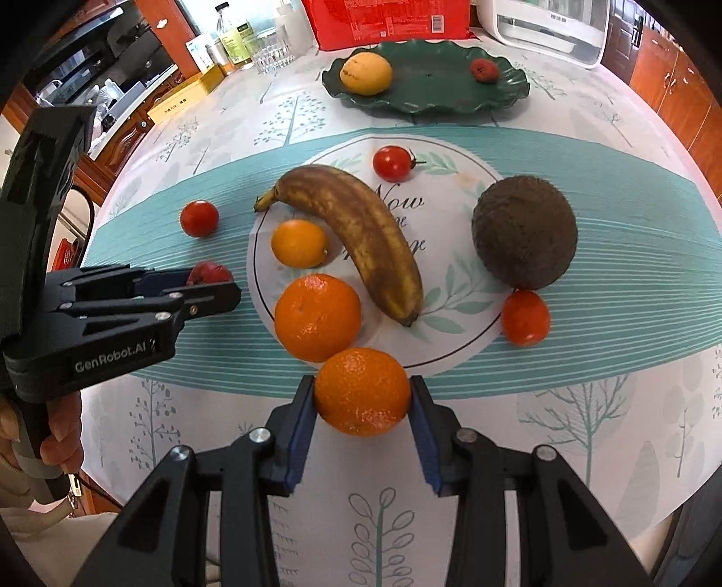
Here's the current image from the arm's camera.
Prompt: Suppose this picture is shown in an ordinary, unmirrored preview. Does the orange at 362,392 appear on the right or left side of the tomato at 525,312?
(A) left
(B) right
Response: (A)

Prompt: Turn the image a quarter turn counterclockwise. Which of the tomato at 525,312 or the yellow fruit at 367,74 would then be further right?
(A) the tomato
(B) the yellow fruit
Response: (A)

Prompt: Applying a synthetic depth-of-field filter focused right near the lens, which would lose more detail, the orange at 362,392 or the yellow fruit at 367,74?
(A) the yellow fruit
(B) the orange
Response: (A)

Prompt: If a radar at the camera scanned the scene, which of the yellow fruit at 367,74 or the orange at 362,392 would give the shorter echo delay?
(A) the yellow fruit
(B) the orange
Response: (B)

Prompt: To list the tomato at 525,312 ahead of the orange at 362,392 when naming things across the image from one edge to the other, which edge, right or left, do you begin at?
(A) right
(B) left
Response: (A)

